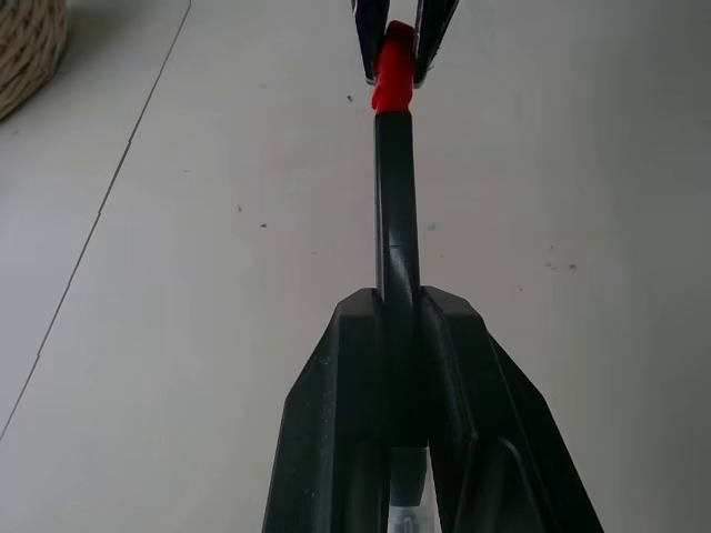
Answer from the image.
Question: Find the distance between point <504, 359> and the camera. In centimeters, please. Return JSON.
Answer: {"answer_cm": 7}

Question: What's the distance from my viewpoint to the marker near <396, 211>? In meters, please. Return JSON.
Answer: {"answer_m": 0.09}

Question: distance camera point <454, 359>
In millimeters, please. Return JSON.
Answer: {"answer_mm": 68}

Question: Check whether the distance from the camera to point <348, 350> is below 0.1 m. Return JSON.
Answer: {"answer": true}

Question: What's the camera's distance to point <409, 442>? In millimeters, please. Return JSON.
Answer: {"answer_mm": 79}

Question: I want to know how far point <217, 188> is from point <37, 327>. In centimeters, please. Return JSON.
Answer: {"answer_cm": 12}

